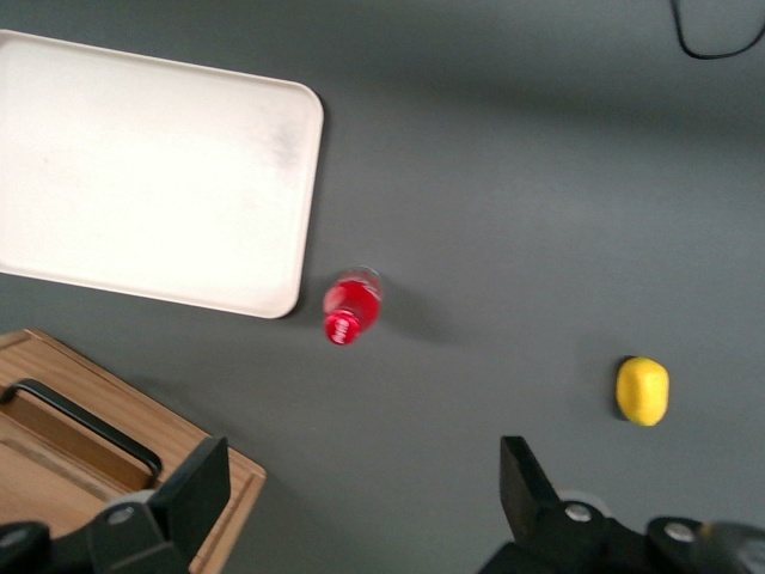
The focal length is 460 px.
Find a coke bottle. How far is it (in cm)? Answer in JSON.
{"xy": [349, 309], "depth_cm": 38.8}
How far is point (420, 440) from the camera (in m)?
0.582
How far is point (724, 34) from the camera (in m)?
0.500
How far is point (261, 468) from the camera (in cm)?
58.4
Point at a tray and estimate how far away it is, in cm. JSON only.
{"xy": [145, 168], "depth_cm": 52.3}
